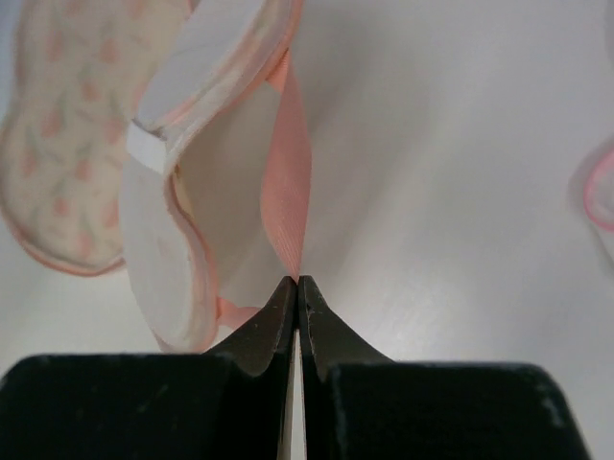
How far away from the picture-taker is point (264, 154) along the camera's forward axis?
1.085 ft

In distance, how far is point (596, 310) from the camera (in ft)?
1.012

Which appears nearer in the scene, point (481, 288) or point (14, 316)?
point (481, 288)

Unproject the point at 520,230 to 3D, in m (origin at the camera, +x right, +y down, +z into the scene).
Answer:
(0.178, -0.002, 0.312)

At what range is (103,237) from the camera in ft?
1.206

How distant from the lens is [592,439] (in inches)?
12.35

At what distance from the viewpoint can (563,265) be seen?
1.017ft

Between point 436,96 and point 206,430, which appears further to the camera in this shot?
point 436,96

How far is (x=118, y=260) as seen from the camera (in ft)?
1.195

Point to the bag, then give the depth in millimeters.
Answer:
[174, 163], 199 millimeters

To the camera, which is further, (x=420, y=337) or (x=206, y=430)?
(x=420, y=337)

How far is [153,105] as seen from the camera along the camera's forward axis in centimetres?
20.7

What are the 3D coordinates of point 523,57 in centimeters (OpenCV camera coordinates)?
(17.6, -14.4, 30.3)

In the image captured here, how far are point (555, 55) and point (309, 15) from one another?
0.684 feet

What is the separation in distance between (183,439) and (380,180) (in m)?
0.303

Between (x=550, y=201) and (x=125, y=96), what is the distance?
394 millimetres

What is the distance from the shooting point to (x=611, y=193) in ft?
0.960
